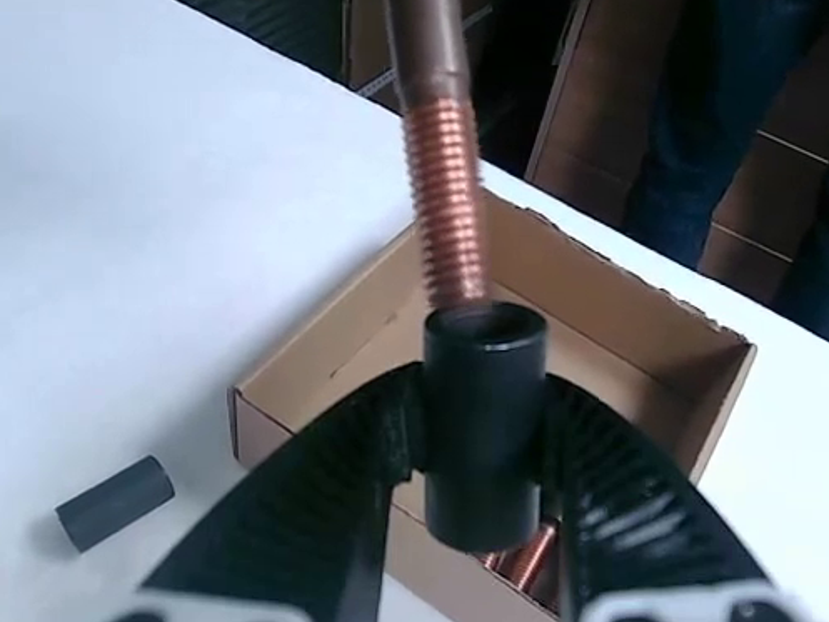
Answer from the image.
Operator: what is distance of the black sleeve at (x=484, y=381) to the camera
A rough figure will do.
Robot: 5 inches
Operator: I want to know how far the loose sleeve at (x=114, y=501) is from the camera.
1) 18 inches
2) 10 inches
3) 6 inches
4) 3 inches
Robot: 2)
